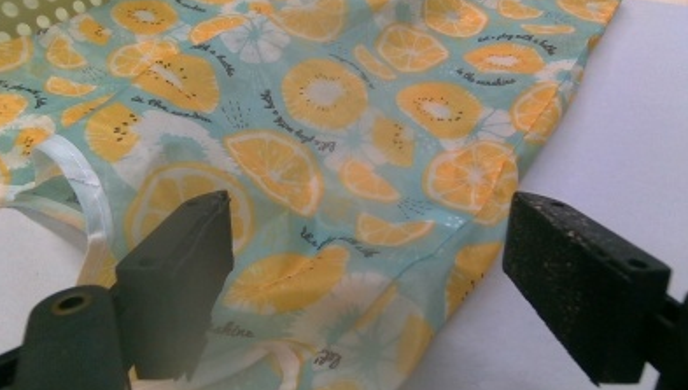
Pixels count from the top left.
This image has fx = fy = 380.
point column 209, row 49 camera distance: 19 centimetres
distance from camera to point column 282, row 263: 15 centimetres
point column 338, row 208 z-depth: 17 centimetres
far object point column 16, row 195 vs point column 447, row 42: Point column 447, row 42
